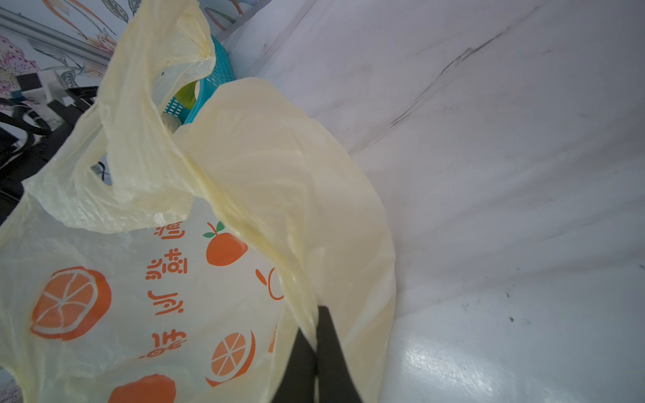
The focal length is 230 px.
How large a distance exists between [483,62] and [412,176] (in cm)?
11.4

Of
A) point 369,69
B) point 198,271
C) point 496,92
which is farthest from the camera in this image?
point 369,69

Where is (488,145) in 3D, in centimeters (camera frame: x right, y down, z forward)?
(15.6, -4.0, 20.3)

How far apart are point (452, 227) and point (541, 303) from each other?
3.08 inches

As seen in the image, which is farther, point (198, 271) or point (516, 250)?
point (198, 271)

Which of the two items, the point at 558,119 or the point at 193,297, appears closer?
the point at 558,119

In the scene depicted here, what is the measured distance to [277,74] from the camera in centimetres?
38.5

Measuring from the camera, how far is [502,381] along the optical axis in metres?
0.187

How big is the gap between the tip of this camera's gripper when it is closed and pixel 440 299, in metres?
0.179

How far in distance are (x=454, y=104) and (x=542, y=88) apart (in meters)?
0.062

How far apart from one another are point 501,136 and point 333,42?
0.237 m

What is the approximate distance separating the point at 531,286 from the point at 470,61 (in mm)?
192

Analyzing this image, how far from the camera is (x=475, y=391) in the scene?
0.648ft

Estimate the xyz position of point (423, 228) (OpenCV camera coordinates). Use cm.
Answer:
(11.1, 3.4, 23.1)

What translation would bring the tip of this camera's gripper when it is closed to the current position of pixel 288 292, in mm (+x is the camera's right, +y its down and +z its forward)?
(-10, -17, -13)

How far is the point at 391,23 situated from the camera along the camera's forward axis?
10.48 inches

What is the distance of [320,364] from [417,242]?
0.652ft

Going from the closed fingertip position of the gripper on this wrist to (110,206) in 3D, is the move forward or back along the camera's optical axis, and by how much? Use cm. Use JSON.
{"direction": "forward", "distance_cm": 2.9}

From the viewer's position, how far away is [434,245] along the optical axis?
0.736ft

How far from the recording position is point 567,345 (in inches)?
6.57

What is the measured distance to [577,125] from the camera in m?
0.171

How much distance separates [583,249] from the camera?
16.5cm

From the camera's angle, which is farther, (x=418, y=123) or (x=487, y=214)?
(x=418, y=123)

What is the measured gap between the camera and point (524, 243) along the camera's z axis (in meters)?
0.185

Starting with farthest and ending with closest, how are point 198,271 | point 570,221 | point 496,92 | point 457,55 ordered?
1. point 198,271
2. point 457,55
3. point 496,92
4. point 570,221

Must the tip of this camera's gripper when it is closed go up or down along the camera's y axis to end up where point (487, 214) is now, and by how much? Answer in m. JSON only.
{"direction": "up", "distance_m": 0.033}

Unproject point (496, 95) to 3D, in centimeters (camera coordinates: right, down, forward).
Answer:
(16.3, -8.2, 20.1)
